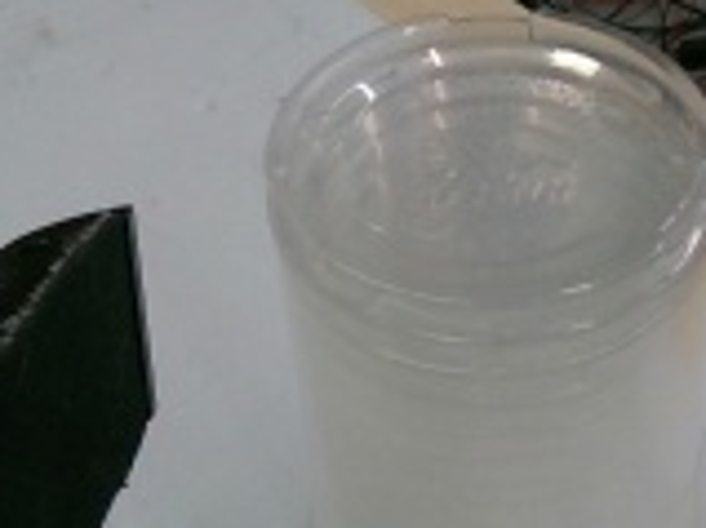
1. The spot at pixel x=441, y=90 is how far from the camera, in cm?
10.8cm
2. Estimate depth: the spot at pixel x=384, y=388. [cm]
10.6cm
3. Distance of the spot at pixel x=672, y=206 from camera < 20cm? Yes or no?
Yes
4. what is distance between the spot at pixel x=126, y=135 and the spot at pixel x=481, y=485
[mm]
324mm
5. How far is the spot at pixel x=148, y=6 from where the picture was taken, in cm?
47.5cm
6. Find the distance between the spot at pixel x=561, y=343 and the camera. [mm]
95mm
